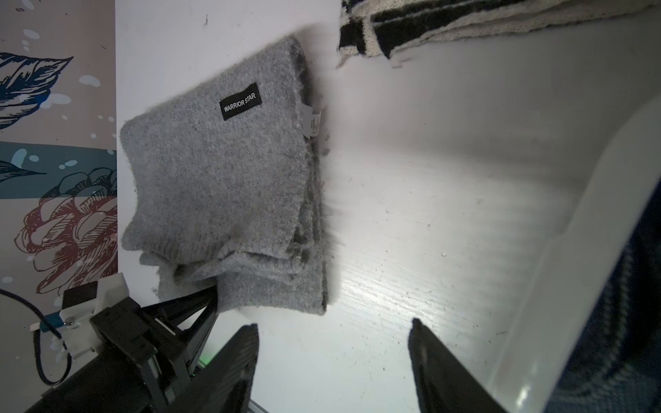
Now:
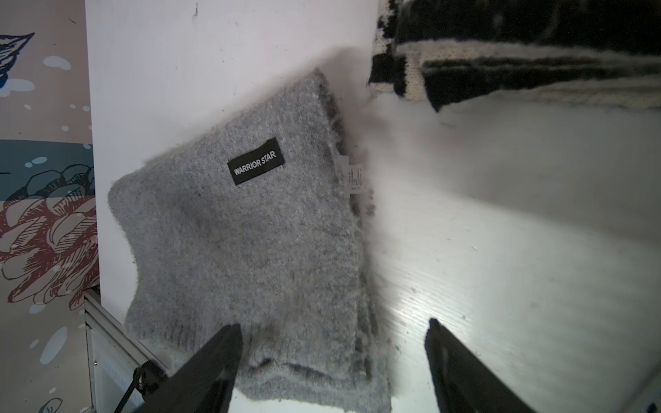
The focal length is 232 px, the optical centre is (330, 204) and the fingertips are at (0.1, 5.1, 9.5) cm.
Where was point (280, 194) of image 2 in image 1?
[256, 129]
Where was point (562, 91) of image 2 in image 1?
[470, 27]
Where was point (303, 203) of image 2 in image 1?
[272, 135]
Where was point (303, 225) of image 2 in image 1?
[271, 153]
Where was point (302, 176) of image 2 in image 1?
[273, 114]
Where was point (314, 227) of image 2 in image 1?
[278, 153]
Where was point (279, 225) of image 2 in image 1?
[253, 154]
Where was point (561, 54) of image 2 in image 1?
out of view
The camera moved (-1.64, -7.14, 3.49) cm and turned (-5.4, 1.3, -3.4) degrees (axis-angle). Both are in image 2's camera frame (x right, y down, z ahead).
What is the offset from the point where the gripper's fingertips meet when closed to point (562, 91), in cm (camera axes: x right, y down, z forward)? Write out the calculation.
Match in image 1: (470, 27)
Lens distortion: small, but non-square pixels can throw off triangulation
Estimated depth ≈ 11.8 cm
Right of the camera ≈ 11.8 cm
Down from the camera ≈ -5.4 cm
From the fingertips = (right, down, depth) − fingertips = (11.8, -5.4, 11.8) − (0.1, 5.1, 9.5) = (11.7, -10.5, 2.3) cm
Between the fingers? no
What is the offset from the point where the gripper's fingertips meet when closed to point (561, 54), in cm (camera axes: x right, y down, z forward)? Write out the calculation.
Match in image 1: out of view, so can't triangulate
Estimated depth ≈ 9.6 cm
Right of the camera ≈ 9.7 cm
Down from the camera ≈ -5.8 cm
From the fingertips = (right, down, depth) − fingertips = (9.7, -5.8, 9.6) − (0.1, 5.1, 9.5) = (9.6, -10.9, 0.1) cm
Between the fingers? no
